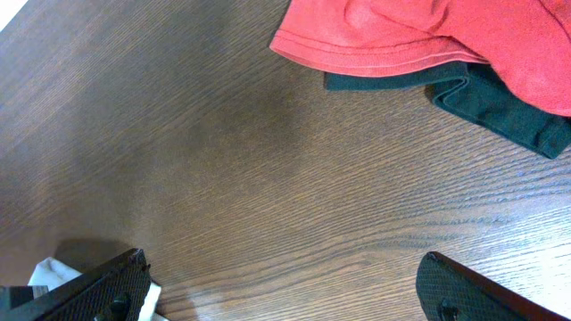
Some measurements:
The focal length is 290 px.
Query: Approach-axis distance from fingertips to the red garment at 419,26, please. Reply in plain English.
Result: Moving straight along its axis, the tool tip reaches the level of the red garment at 419,26 after 13.7 cm.
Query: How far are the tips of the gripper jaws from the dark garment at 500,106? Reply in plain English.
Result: From the end effector fingertips to the dark garment at 500,106 it is 17.4 cm.
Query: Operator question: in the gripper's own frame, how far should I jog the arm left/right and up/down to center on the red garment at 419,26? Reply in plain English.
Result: In gripper coordinates, pointing the fingers straight at the red garment at 419,26 calls for a shift of 8.9 cm to the right and 7.2 cm up.
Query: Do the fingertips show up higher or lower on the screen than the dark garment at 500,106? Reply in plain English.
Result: The fingertips are lower in the image.
